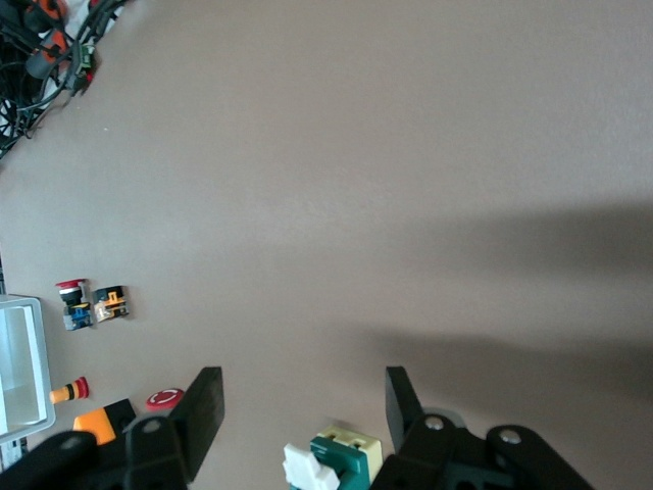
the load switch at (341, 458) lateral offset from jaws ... right 1.9 cm
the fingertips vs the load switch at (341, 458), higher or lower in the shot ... higher
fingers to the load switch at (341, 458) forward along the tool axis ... 7.4 cm
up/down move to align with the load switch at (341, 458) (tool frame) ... down 8.3 cm
